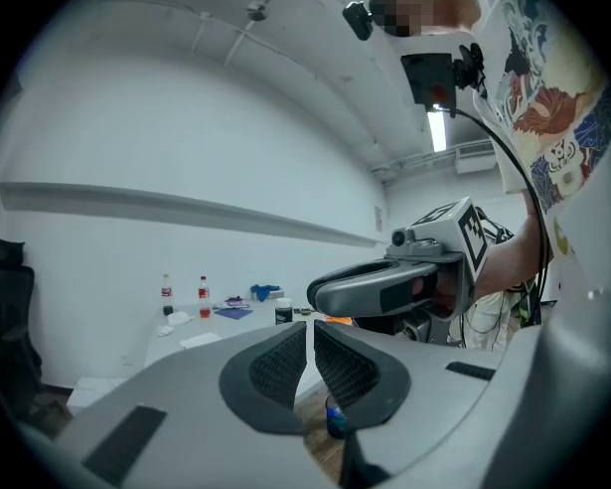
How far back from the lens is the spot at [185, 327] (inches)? 21.9 in.
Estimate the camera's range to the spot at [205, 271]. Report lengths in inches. 38.9 in.
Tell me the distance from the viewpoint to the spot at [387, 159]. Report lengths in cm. 255.4 cm.
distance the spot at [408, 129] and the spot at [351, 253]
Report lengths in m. 2.428 m.
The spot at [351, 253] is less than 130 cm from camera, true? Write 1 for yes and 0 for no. 0
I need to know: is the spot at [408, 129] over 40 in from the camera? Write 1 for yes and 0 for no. 1
